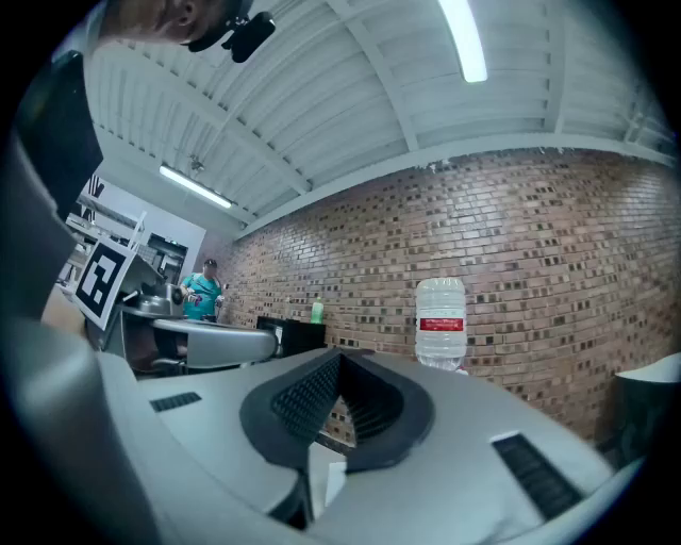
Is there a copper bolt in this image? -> no
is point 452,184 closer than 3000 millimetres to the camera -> yes
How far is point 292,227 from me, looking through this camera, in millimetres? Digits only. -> 1983
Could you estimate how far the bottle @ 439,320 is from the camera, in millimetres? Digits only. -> 608
